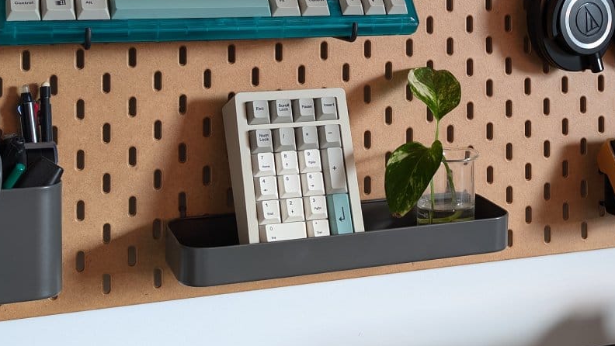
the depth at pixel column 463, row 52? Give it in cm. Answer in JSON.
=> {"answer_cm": 118.1}
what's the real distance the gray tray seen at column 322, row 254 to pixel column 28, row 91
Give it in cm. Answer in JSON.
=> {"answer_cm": 25.4}
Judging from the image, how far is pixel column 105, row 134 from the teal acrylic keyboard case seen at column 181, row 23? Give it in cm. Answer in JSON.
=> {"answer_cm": 13.7}
